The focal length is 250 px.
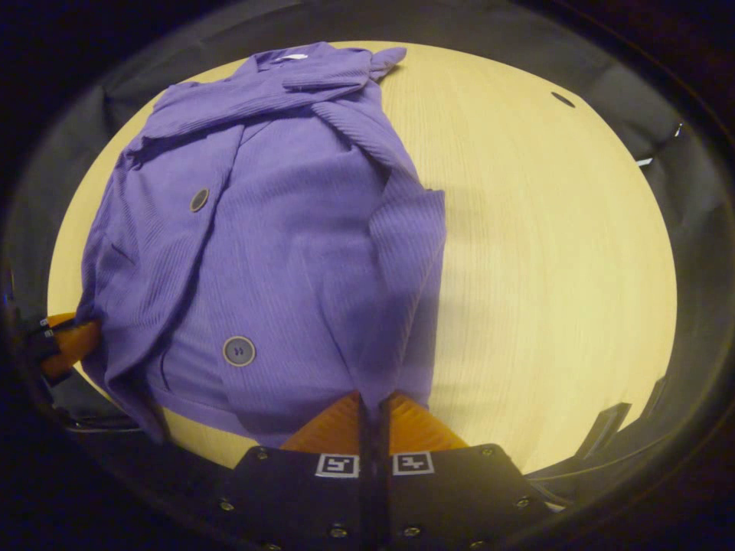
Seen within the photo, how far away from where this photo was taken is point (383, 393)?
0.128 metres

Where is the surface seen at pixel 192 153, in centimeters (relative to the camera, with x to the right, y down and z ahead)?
(-18.3, -14.6, 17.7)

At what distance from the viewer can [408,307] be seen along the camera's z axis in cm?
13.4

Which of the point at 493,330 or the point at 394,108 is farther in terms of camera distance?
the point at 394,108

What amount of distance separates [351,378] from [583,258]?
0.222 m

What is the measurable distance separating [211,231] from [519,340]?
24.1 centimetres

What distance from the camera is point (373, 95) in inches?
7.13

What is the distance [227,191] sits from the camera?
0.528 ft

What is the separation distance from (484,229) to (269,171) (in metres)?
0.168

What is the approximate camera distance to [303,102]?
0.538 ft

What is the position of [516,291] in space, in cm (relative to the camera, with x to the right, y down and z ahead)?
(10.5, 1.3, 15.1)

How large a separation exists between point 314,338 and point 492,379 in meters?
0.123

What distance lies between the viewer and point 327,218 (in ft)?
0.509

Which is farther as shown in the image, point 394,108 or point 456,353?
point 394,108

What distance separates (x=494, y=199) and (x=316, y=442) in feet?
0.702

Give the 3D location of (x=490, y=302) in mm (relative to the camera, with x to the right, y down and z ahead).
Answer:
(83, 20, 150)

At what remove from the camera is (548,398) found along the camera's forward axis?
130mm

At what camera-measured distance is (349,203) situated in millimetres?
157

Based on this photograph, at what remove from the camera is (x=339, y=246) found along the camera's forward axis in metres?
0.153

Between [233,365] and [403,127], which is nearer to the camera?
[233,365]

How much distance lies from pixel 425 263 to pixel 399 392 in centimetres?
8.9
